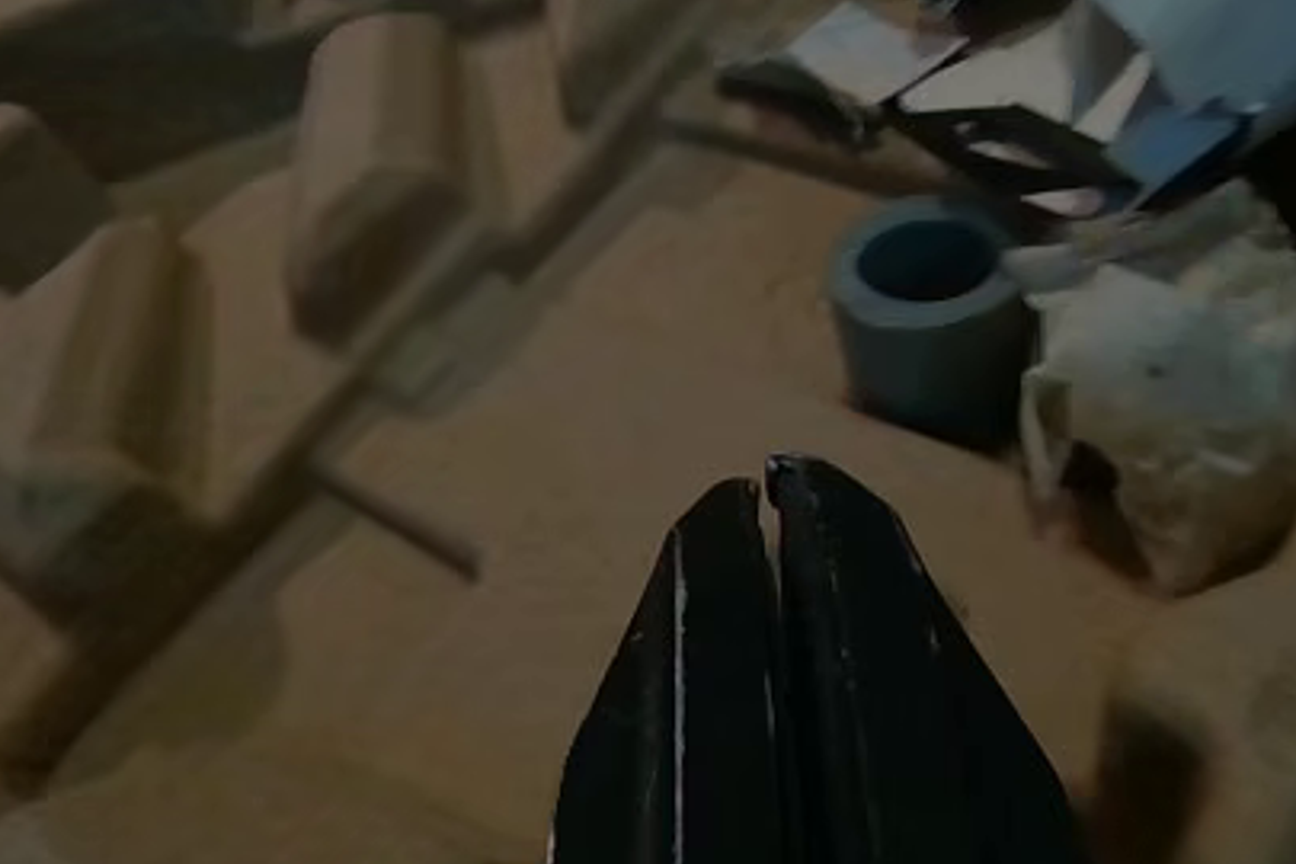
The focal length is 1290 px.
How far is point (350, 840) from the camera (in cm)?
11.2
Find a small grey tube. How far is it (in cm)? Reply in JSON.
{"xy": [936, 315], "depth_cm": 16.9}
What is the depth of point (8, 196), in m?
0.254
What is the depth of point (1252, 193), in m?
0.153
